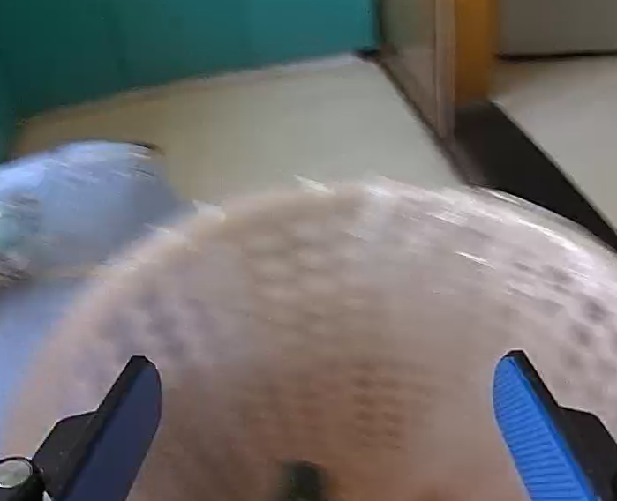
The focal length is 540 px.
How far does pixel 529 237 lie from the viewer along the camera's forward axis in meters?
0.25

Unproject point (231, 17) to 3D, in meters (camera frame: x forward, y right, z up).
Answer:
(1.562, -0.243, 0.718)

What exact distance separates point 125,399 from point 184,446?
0.20 metres

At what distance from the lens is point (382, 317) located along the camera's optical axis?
31.7 cm

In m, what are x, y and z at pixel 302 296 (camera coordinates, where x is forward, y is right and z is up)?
(0.311, -0.004, -0.027)

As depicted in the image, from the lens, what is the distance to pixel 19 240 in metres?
0.32

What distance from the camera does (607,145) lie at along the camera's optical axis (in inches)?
47.61

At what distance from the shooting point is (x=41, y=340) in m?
0.29

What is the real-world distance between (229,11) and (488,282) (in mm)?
1515

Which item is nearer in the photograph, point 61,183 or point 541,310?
point 541,310

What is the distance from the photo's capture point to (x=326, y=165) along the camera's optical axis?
4.085 ft

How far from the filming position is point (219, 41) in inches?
63.05

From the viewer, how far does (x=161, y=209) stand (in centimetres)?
41.4

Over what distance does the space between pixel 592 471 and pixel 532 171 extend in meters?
1.14

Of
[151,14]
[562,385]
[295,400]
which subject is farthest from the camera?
[151,14]

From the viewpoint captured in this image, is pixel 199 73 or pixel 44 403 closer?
pixel 44 403

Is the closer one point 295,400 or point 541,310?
point 541,310

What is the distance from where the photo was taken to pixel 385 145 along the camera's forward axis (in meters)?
1.28

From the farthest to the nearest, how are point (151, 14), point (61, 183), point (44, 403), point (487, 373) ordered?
point (151, 14) > point (61, 183) > point (487, 373) > point (44, 403)

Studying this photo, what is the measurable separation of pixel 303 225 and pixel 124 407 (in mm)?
202

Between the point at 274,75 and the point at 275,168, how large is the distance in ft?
1.90

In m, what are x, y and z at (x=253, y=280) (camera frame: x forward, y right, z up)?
(0.297, -0.030, -0.016)

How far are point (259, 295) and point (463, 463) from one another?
0.554 ft
